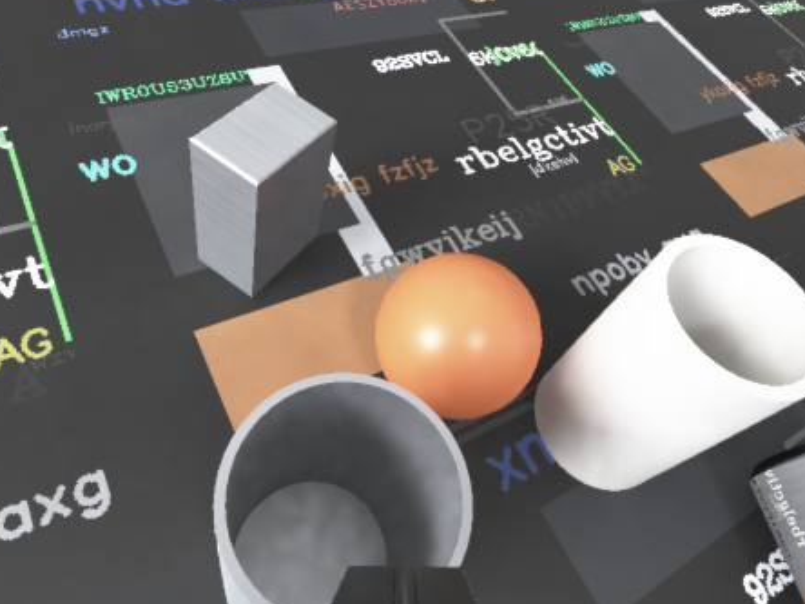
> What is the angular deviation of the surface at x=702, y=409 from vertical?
About 0°.
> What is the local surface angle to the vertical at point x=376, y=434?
About 1°.
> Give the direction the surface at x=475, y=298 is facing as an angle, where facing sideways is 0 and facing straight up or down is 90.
About 82°.
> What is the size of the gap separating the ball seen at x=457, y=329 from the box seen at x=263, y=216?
About 2.0 inches.
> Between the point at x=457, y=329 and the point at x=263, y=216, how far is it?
About 3.4 inches.
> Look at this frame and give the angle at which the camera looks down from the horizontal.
About 56°.
